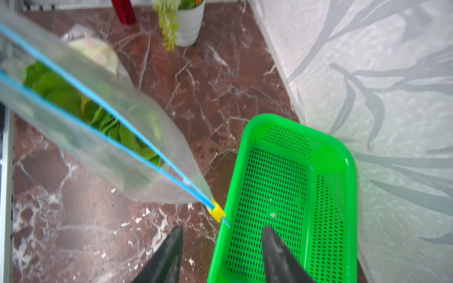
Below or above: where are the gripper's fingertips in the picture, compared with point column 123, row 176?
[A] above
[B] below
[B]
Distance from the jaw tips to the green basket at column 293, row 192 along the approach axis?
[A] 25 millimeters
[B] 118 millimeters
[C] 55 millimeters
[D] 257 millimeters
[D]
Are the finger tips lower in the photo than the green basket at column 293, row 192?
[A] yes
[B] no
[A]
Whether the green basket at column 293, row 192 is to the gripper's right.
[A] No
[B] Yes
[B]
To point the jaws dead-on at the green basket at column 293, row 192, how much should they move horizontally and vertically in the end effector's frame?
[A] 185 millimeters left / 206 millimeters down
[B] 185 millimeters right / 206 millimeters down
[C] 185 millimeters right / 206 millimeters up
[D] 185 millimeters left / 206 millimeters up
[B]
